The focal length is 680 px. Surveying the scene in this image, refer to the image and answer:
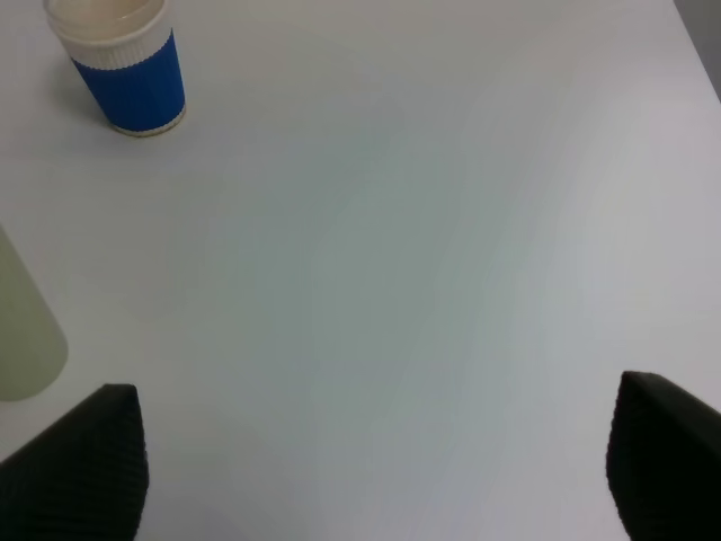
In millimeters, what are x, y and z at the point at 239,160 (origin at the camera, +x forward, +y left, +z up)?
(474, 83, 80)

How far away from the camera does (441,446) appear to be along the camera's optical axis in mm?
349

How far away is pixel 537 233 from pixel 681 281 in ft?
0.284

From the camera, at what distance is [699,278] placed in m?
0.406

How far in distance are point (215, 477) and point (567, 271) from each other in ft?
0.768

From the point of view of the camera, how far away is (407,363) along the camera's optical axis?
1.239ft

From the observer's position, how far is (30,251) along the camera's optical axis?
1.416ft

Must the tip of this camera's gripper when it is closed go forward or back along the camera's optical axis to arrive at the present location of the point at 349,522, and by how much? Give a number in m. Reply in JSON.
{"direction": "forward", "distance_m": 0.209}

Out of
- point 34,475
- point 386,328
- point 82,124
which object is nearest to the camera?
point 34,475

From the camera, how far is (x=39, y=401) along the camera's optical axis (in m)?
0.373

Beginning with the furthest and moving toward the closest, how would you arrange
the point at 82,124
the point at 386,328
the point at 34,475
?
the point at 82,124 > the point at 386,328 > the point at 34,475

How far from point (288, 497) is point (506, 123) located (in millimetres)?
301

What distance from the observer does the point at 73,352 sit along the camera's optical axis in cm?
39.0

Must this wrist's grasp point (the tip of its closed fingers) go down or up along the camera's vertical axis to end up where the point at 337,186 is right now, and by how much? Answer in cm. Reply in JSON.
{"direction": "up", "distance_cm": 9.0}

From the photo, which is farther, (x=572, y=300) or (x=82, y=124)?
(x=82, y=124)

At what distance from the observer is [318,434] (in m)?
0.355

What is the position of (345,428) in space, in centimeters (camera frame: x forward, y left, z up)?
(35.7, 0.7, -8.1)

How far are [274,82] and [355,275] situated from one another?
19.3 centimetres

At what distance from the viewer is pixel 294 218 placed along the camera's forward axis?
442 mm

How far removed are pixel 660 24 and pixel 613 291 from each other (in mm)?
276

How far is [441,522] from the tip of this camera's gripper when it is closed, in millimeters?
228

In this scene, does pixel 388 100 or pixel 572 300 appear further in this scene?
pixel 388 100

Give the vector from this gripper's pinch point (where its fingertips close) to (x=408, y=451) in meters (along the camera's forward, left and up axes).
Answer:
(0.228, -0.021, -0.060)

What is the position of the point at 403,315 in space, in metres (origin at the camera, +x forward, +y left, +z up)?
(0.397, -0.027, -0.023)

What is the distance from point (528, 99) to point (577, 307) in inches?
7.17

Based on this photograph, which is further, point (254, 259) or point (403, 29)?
point (403, 29)

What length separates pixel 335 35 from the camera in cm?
55.5
